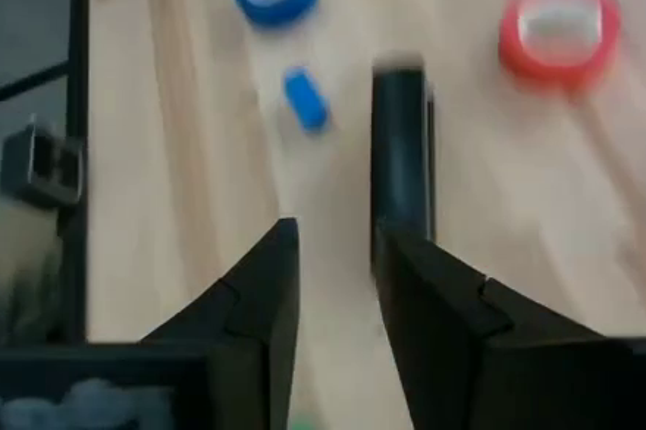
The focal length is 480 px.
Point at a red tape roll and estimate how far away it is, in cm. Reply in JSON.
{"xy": [560, 28], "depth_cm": 28.3}
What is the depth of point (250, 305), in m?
0.068
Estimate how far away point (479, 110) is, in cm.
28.8
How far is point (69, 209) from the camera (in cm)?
34.2
